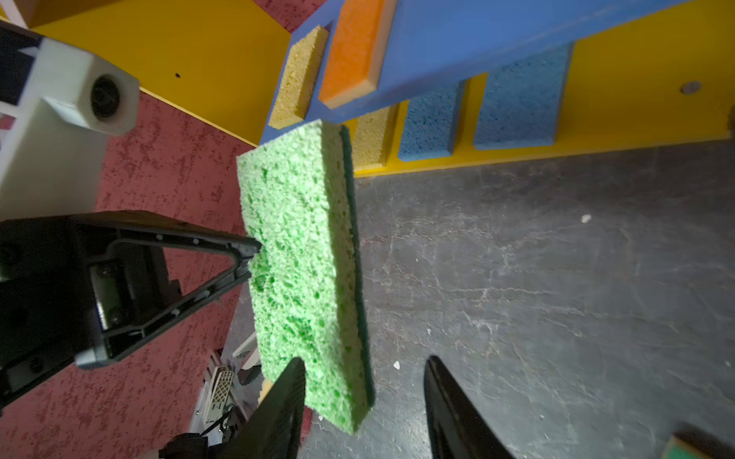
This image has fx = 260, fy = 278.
How far away from the viewer does the spot at pixel <68, 234> sit? Measure in centimetres. -> 10.7 cm, roughly.
How far does the camera sit from the spot at pixel <311, 346>? Measure in centimetres. -> Roughly 11.4 cm from the viewpoint.
distance from camera to the spot at pixel <512, 318>? Measure in centimetres. -> About 25.3 cm from the camera.
For the spot at pixel <553, 302> and the spot at pixel <441, 37>, whose distance to the camera is larger? -> It's the spot at pixel <553, 302>.
How much extra distance from the camera does the spot at pixel <168, 72> have compared with the spot at pixel <119, 274>? Measure in centimetres. -> About 21.8 cm.
Compute the norm of the vector from the spot at pixel <441, 37> to the spot at pixel <168, 72>. Measure in centimetres. -> Around 35.6 cm, point to point.
